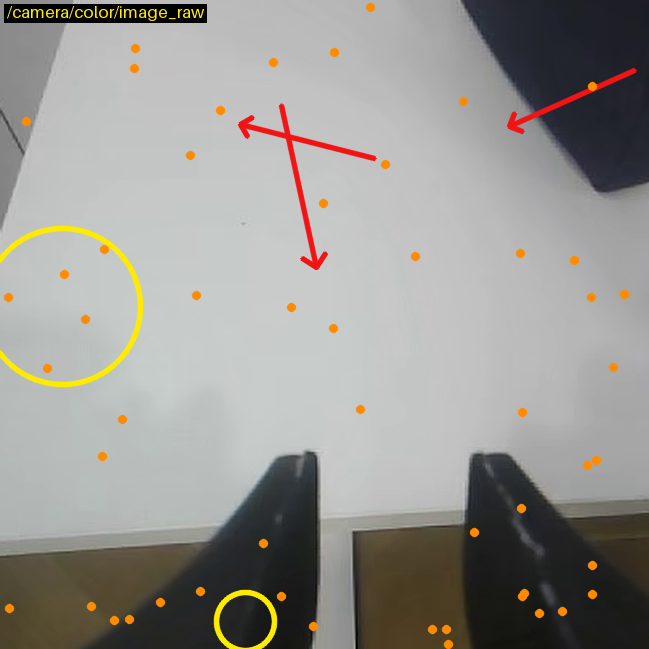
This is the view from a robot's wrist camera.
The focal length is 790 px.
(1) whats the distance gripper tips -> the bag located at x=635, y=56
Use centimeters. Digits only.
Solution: 30.6
